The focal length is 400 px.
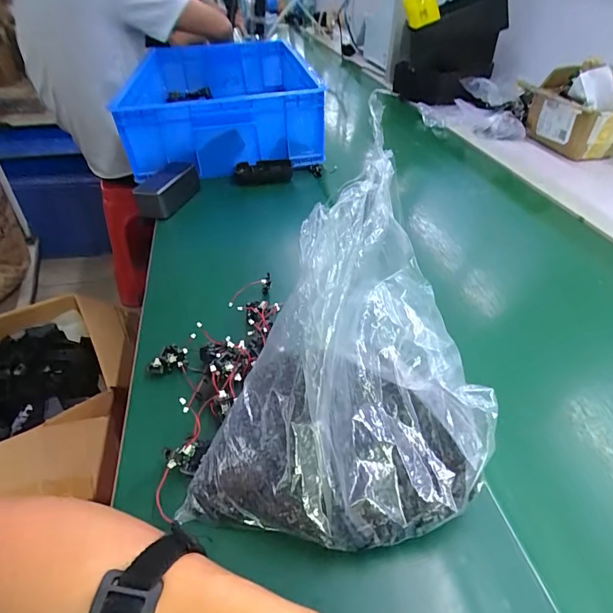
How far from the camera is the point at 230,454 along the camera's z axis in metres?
0.304

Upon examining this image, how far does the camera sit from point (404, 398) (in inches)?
12.50

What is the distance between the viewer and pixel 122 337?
105.8 centimetres

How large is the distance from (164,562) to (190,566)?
15 millimetres

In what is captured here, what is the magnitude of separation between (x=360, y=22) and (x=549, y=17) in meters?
0.906

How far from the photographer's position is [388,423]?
0.990 feet

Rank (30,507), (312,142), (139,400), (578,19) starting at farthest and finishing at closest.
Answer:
(578,19) → (312,142) → (139,400) → (30,507)

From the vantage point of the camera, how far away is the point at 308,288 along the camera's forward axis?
0.927 ft

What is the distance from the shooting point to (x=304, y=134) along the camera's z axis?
2.582 feet

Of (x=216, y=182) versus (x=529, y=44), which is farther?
(x=529, y=44)

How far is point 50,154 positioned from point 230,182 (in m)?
1.375

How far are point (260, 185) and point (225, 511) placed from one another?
2.072 feet

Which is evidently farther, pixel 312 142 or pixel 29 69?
pixel 29 69

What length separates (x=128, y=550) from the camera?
0.241 metres

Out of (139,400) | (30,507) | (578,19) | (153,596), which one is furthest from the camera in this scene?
(578,19)

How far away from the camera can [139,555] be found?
0.237 metres

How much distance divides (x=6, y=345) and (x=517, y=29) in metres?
1.527

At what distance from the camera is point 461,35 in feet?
3.708

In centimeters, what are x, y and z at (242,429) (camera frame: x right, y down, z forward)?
(-4.9, 9.4, 31.0)

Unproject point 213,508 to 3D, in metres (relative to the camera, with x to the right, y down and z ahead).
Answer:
(-0.070, 0.153, 0.305)

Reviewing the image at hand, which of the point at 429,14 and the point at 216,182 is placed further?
the point at 429,14

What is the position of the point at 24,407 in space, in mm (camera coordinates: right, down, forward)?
(-562, 202, 804)

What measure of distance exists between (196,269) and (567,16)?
115.2 cm
